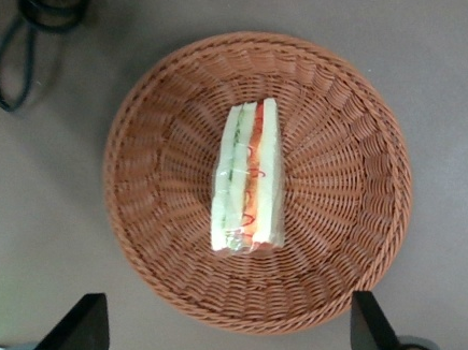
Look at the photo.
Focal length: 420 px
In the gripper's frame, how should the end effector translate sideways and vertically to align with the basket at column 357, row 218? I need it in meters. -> right 0.090 m, then down 0.052 m
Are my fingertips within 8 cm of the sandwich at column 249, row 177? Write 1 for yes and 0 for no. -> 0
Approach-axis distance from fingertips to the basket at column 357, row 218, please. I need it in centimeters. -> 26.1 cm
